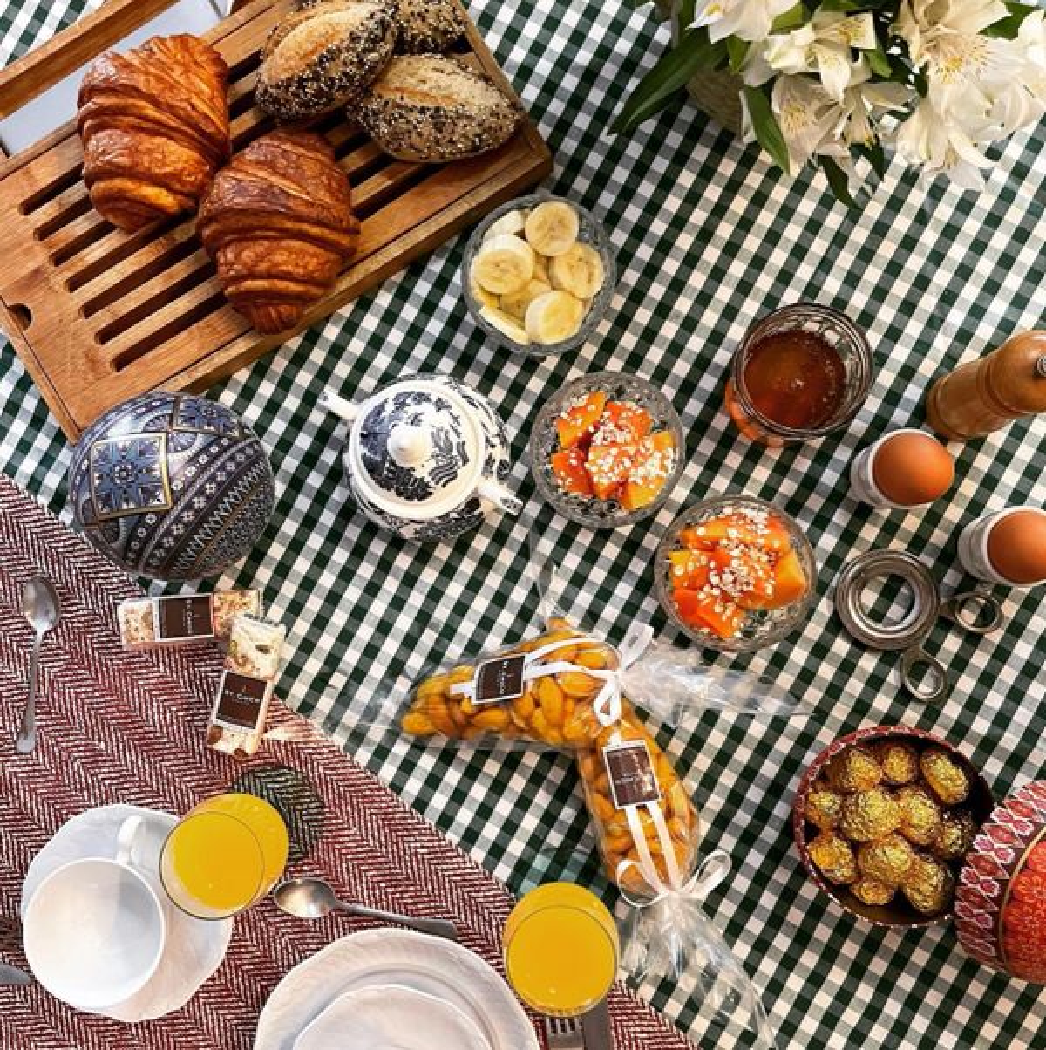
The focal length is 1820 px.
(1) Please work out how wide the croissant at (279, 227) is. (in cm) Reply in plain English.
Solution: The breadth of the croissant at (279, 227) is about 9.9 centimetres.
(2) The blue and white teapot at (426, 457) less wide than 31 centimetres?
Solution: Yes
(3) Teleop here, how wide is the decorative blue ceramic egg at (171, 485) so I can set the jaws, in cm? Reply in plain English.
Solution: The estimated width of the decorative blue ceramic egg at (171, 485) is 11.1 centimetres.
(4) Next, the distance between the decorative blue ceramic egg at (171, 485) and the croissant at (279, 227). (in cm) Reply in plain English.
Solution: In the real scene, the decorative blue ceramic egg at (171, 485) and the croissant at (279, 227) are separated by 17.9 centimetres, point to point.
